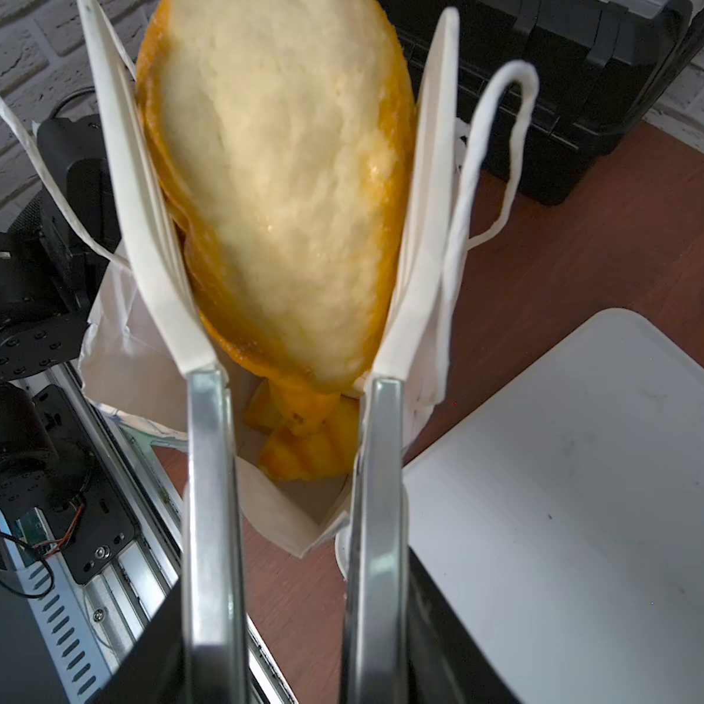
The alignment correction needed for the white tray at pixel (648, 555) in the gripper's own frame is 11.4 inches to the right and 8.3 inches down.
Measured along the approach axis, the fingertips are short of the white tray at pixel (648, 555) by 6.5 inches.
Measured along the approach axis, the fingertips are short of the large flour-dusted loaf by 1.9 inches.
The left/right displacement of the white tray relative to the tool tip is 11.4 inches to the right.
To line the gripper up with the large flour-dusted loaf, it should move 0.3 inches to the left and 3.7 inches up.
